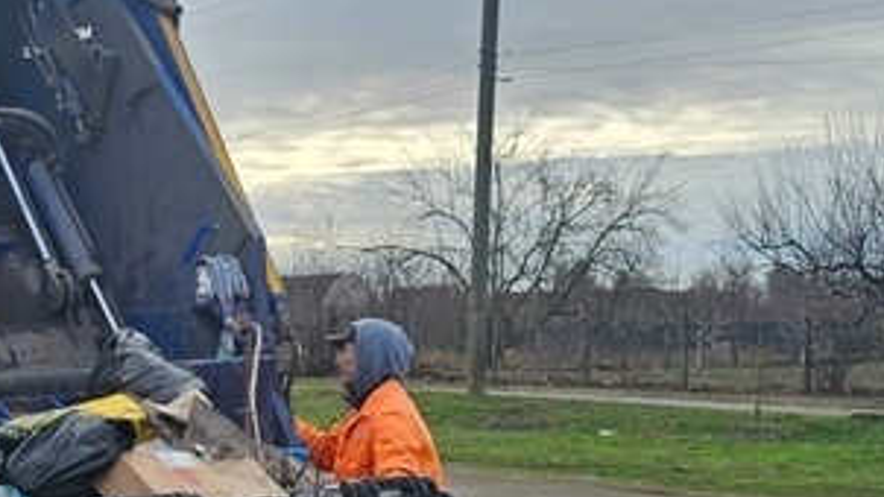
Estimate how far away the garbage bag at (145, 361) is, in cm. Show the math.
Opposite edges: (92, 370), (204, 386)
Physical size ~ 30.6 cm
Size in pixels = sqrt((204 - 92)**2 + (386 - 370)**2) = 113 px
Focal length ~ 1600 px
Depth = focal length * physical size / size in pixels = 1600 * 30.6 / 113 = 433.3 cm
